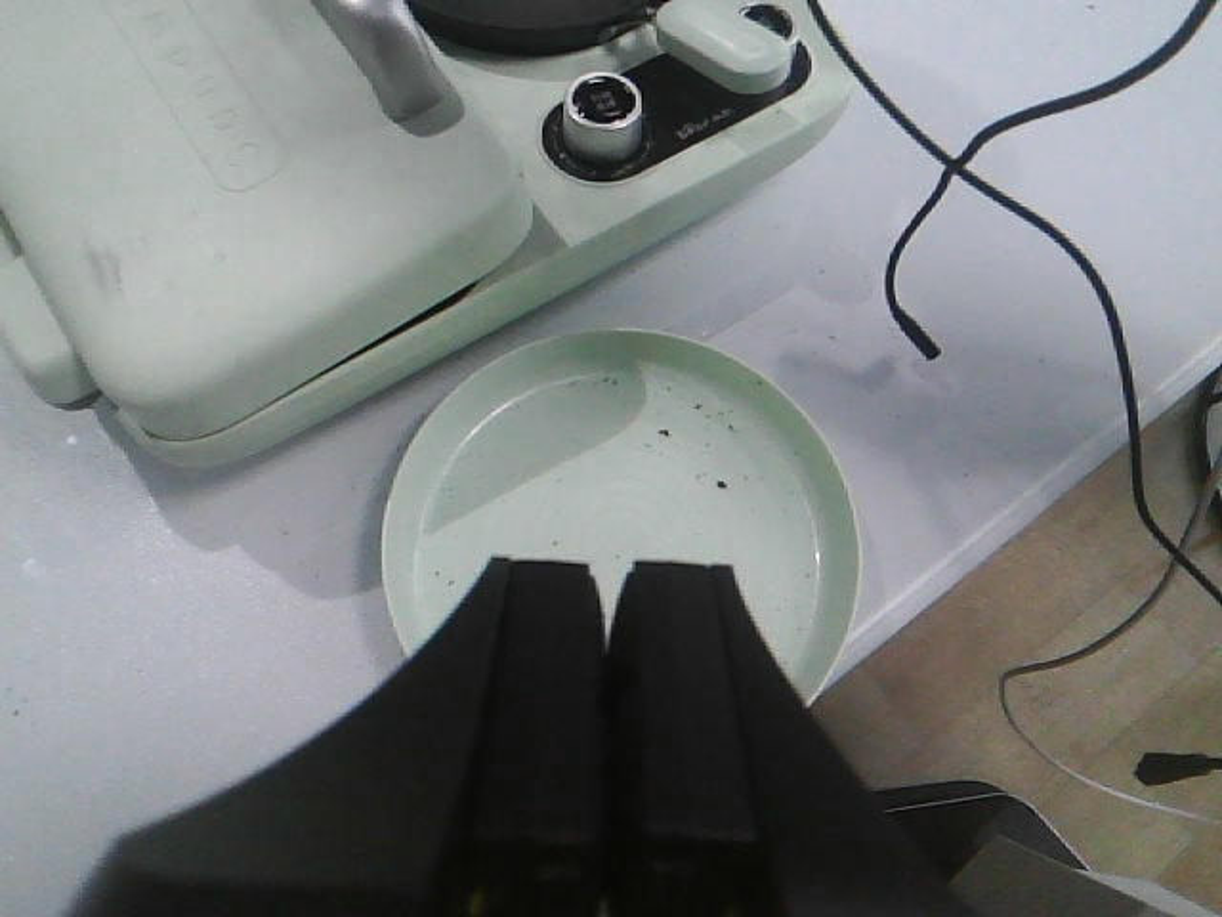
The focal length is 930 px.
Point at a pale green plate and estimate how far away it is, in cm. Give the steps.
Position in the image: (604, 449)
Opposite edges: (397, 478), (854, 529)
Size in the image = sqrt((854 - 397)**2 + (529 - 478)**2) = 460 px
Actual size ~ 18.3 cm
Distance = focal length * actual size / size in the image = 930 * 18.3 / 460 = 37.0 cm
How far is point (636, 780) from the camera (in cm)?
7.7
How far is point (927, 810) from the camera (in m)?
0.980
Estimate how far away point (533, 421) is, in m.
0.398
